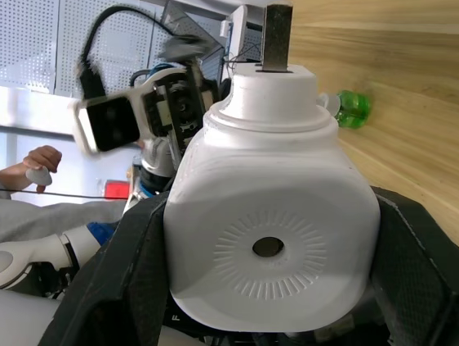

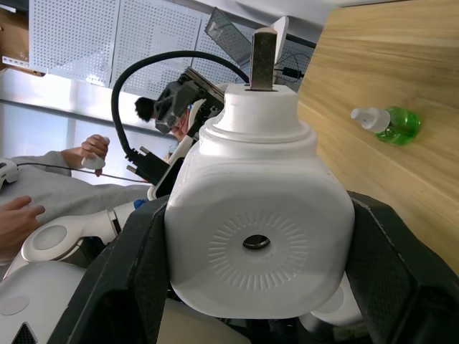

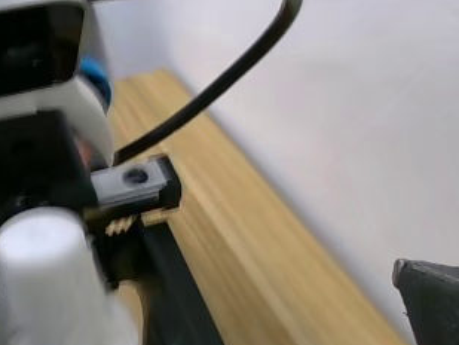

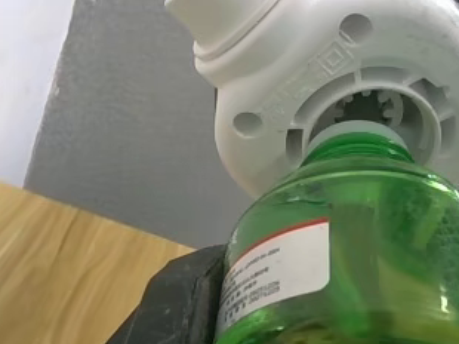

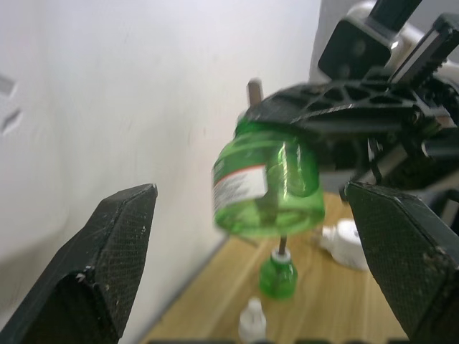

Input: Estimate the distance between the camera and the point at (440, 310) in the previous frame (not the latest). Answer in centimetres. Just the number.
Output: 6.2
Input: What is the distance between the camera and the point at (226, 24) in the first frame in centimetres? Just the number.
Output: 104.2
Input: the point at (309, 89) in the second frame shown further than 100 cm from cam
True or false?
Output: false
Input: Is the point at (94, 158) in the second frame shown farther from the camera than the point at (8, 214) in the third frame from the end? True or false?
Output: true
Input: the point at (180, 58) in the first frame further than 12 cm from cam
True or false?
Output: true
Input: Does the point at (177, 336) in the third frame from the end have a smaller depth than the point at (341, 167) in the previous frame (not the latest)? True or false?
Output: false
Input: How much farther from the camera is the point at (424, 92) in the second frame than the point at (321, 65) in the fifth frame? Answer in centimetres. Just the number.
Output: 15.9
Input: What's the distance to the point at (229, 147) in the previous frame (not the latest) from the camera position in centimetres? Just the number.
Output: 11.7
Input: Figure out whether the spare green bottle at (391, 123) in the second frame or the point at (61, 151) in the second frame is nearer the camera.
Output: spare green bottle at (391, 123) in the second frame
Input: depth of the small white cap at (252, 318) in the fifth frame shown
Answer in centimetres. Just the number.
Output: 27.2
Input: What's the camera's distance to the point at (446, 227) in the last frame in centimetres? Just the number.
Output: 6.7
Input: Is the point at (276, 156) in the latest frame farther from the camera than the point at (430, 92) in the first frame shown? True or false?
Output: false
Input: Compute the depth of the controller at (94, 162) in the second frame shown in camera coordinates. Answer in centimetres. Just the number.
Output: 90.1
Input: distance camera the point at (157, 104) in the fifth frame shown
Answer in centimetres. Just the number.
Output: 22.4
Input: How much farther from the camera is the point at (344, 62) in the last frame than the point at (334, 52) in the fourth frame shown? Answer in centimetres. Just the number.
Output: 6.1
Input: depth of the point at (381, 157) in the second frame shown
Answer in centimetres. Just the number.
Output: 37.8
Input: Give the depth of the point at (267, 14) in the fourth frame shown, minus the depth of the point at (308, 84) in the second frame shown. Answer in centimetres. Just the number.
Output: -51.0
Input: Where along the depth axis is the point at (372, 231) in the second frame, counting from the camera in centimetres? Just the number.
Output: 7.4
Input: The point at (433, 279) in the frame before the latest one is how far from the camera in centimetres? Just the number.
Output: 6.5
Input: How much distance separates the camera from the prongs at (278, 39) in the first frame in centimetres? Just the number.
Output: 7.9
